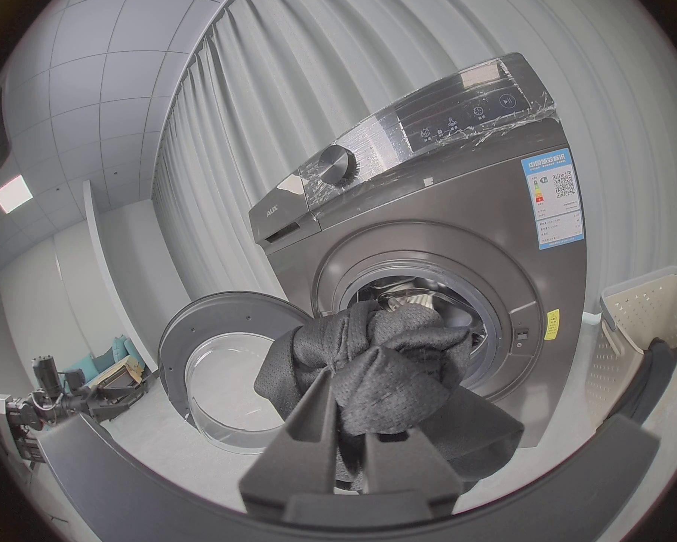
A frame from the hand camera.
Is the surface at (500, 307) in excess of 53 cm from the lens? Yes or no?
no
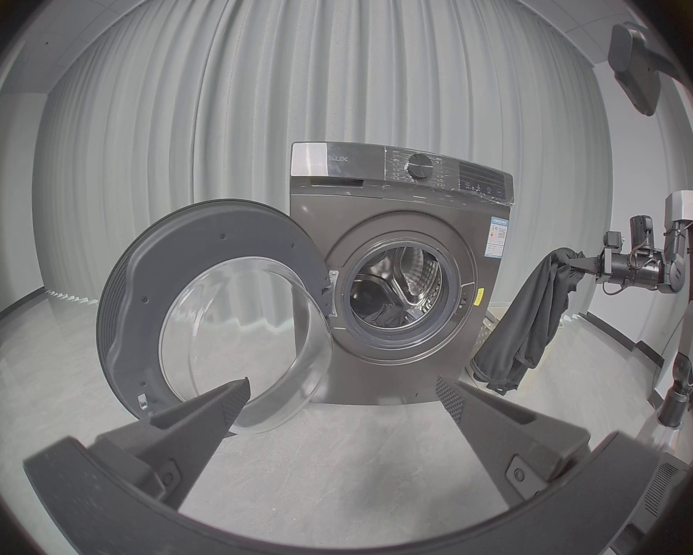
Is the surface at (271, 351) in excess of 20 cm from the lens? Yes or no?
yes
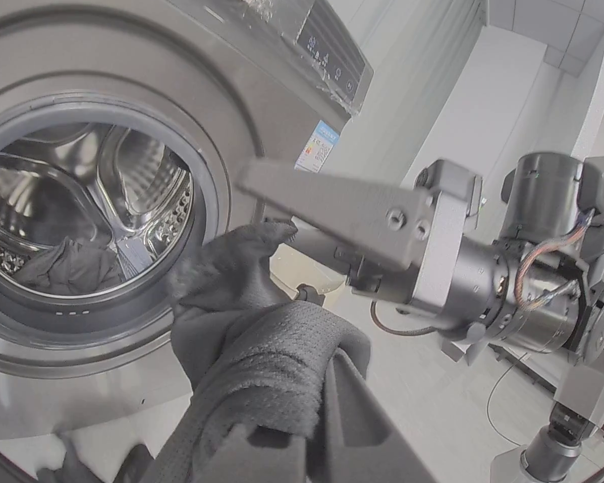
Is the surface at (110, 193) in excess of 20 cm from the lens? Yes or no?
yes
